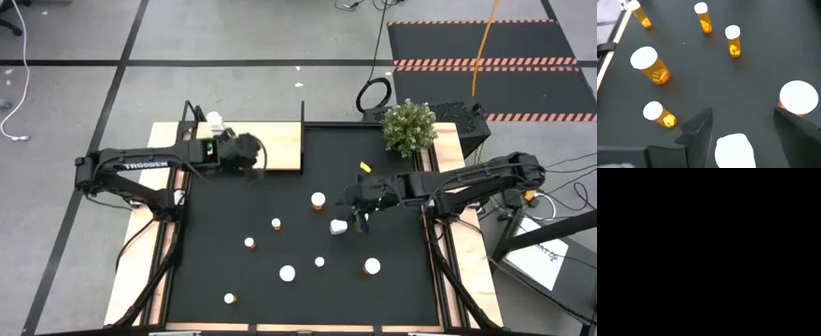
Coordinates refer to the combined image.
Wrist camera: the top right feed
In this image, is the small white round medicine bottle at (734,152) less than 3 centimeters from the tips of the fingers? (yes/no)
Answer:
no
